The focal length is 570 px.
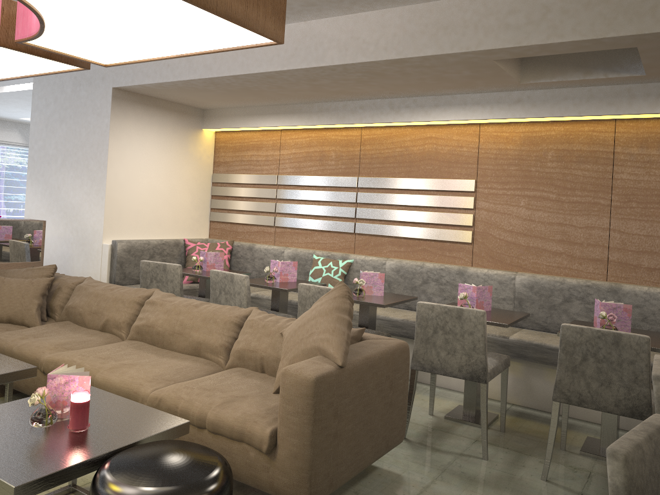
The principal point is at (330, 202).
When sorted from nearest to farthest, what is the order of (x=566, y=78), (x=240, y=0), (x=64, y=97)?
(x=240, y=0)
(x=566, y=78)
(x=64, y=97)

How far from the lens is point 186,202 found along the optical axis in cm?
575

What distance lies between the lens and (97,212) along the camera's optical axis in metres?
5.01

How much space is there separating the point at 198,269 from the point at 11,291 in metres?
1.42

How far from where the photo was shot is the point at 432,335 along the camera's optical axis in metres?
3.08

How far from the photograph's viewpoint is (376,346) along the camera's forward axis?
8.51 ft

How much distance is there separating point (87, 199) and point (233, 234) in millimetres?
1446

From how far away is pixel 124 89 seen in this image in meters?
5.02

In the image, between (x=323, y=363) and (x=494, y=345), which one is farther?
(x=494, y=345)

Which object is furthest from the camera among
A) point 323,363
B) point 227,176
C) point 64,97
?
point 227,176

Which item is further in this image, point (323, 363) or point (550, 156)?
point (550, 156)

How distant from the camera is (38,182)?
552 cm

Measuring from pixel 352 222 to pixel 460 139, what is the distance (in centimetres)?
120

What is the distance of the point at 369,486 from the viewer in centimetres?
257

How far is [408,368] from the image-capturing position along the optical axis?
2744 millimetres

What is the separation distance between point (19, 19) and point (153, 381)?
1741 millimetres

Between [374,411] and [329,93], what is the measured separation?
286 cm

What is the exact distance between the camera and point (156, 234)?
17.9 ft

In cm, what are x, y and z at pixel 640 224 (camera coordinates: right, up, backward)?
(211, -15, -388)

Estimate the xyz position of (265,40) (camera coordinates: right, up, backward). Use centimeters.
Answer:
(-26, 66, -231)

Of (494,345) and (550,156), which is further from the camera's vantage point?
(550,156)

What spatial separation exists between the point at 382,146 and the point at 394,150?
126mm

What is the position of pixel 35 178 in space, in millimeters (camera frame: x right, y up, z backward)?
(-2876, 238, -5557)
